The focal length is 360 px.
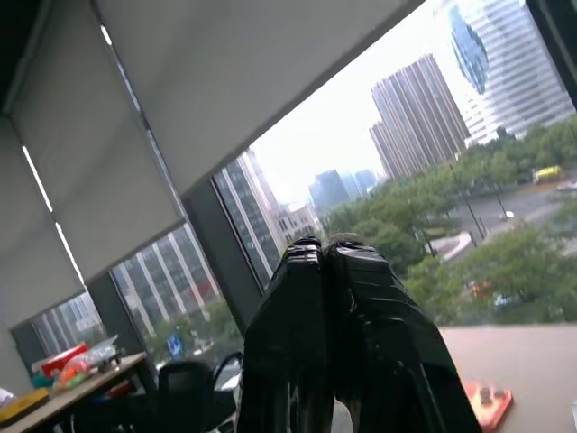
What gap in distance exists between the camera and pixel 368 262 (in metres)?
0.076

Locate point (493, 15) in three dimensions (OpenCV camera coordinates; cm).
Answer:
(39.6, -38.0, 66.1)

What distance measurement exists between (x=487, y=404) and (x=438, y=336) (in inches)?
19.82

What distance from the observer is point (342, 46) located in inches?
29.70

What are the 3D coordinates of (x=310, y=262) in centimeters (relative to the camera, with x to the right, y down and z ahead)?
(0.6, 1.0, 7.7)

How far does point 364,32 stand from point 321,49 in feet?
0.360

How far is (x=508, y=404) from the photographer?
0.438m

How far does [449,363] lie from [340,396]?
0.067ft

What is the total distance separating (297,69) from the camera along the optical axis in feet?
2.758

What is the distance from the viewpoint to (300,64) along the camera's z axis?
2.728 feet

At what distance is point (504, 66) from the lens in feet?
2.208

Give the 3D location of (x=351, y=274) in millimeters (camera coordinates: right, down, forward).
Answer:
(14, 12, 72)

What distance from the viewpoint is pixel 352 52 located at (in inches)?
29.63

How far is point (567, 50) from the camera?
600 mm

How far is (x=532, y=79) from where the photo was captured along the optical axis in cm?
64.2
